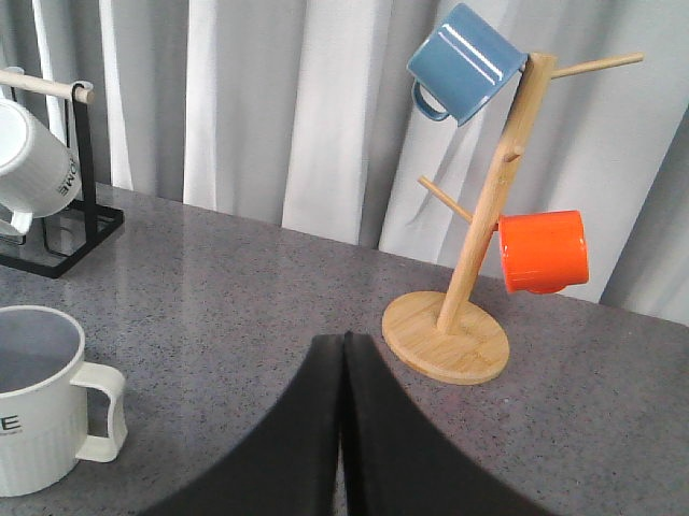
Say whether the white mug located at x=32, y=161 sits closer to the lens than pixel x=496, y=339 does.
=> yes
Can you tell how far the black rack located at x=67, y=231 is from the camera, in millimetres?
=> 594 millimetres
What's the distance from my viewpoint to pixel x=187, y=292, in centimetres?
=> 55.2 centimetres
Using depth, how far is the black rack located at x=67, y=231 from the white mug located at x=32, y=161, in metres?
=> 0.151 metres
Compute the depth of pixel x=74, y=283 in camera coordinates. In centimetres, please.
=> 53.6 centimetres
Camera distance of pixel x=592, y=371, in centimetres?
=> 55.0 centimetres
